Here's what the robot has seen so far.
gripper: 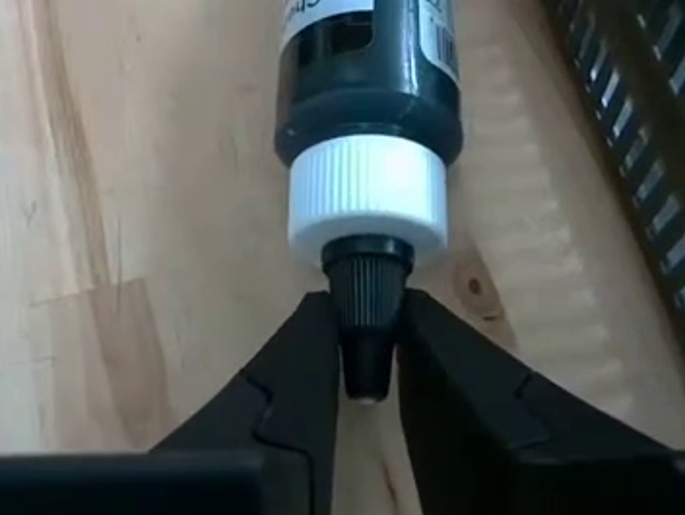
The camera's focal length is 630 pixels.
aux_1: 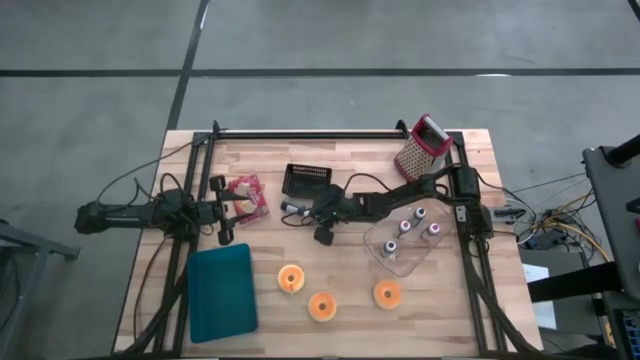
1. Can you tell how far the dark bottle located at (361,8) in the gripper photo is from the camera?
~0.11 meters
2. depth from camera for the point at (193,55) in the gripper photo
~0.14 meters
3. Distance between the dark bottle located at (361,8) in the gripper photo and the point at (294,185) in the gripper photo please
~0.03 meters
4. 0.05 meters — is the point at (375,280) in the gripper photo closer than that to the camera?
Nope
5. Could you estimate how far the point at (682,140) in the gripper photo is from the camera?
~0.11 meters
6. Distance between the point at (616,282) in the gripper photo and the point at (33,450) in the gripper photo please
~0.11 meters
